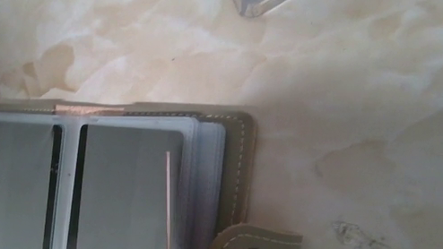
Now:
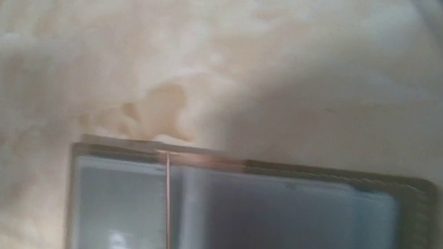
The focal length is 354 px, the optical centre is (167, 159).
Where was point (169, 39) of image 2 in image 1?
[62, 8]
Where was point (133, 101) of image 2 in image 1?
[31, 61]
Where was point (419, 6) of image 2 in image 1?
out of view
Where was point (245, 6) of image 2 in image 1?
out of view
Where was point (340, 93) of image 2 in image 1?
[179, 46]
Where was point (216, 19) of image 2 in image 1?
out of view
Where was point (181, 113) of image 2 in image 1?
[69, 69]
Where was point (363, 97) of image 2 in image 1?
[193, 48]
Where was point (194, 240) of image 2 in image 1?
[69, 170]
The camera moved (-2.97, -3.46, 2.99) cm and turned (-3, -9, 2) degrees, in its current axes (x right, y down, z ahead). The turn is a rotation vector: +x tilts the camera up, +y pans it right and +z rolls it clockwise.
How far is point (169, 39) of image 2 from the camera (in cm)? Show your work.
Match in image 1: (62, 8)
Lens distortion: small
Without the rotation = (62, 8) rotated by (3, 9, -2) degrees = (113, -6)
Shift in x = 113 - 169 = -56 px
Pixels from centre = 113 - 167 = -54 px
Depth = (focal length * move right - pixels from centre * move ahead) / shift = (354 * (-2.97) - (-54) * 2.99) / (-56) = (-1051.38 - (-161.46)) / (-56) = -889.92 / (-56) = 15.9 cm
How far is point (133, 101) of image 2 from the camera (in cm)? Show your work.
Match in image 1: (31, 61)
Lens distortion: small
Without the rotation = (31, 61) rotated by (3, 9, -2) degrees = (87, 50)
Shift in y = 50 - 101 = -51 px
Pixels from centre = 50 - 159 = -109 px
Depth = (focal length * move down - pixels from centre * move ahead) / shift = (354 * (-3.46) - (-109) * 2.99) / (-51) = (-1224.84 - (-325.91)) / (-51) = -898.93 / (-51) = 17.6 cm
